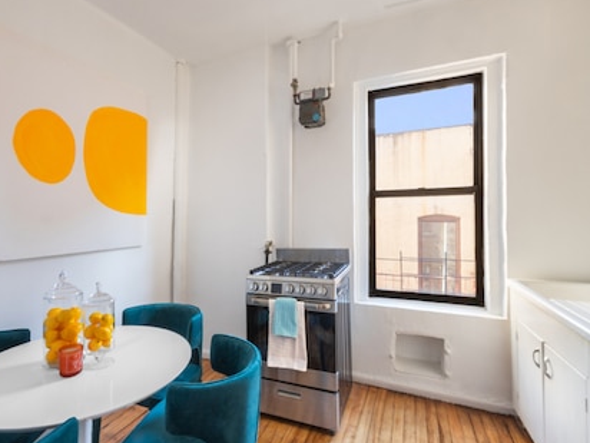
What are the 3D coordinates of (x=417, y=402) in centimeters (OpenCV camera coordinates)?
(85, 133, 258)

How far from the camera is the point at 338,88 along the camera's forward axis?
9.57 feet

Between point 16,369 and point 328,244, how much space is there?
2.29 m

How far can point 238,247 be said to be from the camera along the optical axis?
2995mm

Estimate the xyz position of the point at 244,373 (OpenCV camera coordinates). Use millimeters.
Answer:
(-197, 547, 1138)

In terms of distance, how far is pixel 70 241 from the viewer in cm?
186

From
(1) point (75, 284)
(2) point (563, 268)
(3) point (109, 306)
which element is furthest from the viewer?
(2) point (563, 268)

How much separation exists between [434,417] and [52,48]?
3479 millimetres

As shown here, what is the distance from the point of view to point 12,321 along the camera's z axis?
61.0 inches

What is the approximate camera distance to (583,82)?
2.48m

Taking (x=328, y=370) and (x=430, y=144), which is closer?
(x=328, y=370)

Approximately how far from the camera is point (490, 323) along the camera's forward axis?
8.43 feet

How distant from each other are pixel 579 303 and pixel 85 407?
8.55 feet

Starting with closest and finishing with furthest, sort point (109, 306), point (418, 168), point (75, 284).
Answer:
1. point (109, 306)
2. point (75, 284)
3. point (418, 168)

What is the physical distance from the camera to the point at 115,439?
1789mm

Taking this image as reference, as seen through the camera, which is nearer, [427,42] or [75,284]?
[75,284]

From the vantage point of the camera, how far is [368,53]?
9.38 ft

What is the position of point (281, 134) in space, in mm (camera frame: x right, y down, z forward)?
(-172, -794, 3010)

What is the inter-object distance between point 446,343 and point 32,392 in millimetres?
2594

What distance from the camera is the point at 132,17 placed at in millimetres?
2348

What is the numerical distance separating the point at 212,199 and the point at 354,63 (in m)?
1.71

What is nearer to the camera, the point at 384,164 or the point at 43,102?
the point at 43,102

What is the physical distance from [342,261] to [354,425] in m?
1.18
